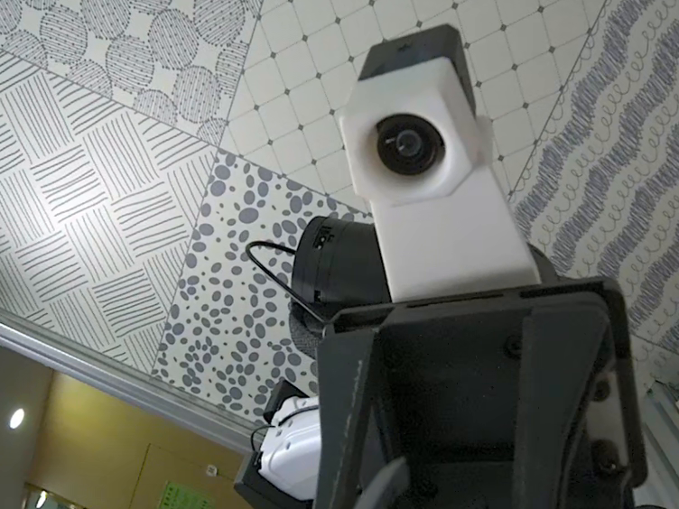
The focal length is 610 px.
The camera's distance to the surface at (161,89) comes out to 0.71 m.
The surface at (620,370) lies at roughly 0.17 m from the camera.
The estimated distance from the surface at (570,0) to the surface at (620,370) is 0.56 m.
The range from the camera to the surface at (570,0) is 0.63 m.
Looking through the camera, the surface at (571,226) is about 0.70 m away.
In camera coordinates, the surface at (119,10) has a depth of 0.69 m.
